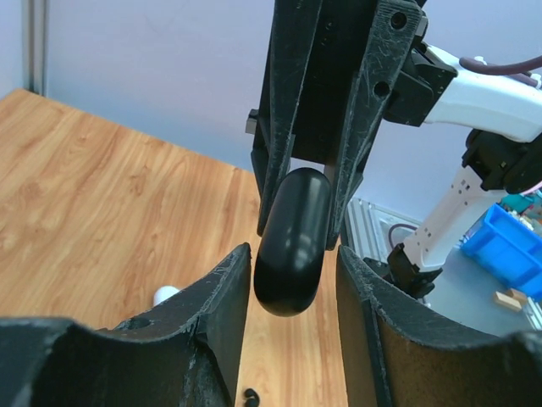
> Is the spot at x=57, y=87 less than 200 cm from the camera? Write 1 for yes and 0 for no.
1
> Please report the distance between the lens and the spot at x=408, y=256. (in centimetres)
roughly 62 cm
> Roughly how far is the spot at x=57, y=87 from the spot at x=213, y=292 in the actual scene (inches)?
roughly 34 in
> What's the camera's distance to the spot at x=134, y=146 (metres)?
roughly 0.76 m
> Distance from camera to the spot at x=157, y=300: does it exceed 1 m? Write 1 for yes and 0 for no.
0
